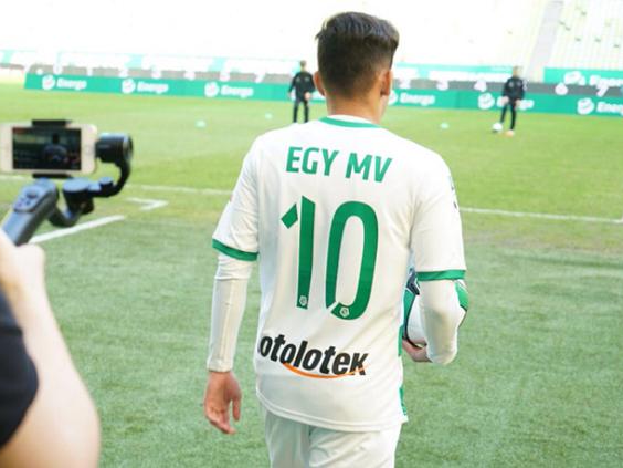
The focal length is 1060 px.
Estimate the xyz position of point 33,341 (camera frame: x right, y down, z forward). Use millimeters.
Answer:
(-345, 133, 1320)

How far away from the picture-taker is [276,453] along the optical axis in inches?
127

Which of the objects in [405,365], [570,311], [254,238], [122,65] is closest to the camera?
[254,238]

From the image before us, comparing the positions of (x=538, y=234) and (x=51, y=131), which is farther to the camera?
(x=538, y=234)

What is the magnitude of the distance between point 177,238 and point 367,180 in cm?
829

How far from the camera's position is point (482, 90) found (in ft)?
129

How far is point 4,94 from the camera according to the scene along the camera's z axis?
124 ft

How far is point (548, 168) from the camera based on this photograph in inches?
780

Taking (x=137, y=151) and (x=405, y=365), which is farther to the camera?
(x=137, y=151)

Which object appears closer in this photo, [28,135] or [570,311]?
[28,135]

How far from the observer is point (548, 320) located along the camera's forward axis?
8264mm

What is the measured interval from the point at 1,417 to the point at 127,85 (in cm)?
4224

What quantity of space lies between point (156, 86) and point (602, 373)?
122 feet

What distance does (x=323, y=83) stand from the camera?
10.4 ft

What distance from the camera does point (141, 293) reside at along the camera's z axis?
863cm

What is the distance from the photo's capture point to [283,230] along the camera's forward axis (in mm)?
3152

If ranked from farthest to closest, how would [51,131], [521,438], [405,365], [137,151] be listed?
[137,151], [405,365], [521,438], [51,131]

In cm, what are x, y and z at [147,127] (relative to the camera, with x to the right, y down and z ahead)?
(-397, -256, 2569)

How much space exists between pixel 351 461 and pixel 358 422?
12 centimetres

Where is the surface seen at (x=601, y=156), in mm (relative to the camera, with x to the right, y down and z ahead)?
(6170, -1645, 22644)

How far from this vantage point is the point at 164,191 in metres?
14.7

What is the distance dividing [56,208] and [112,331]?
19.3 feet

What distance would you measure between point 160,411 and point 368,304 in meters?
3.05
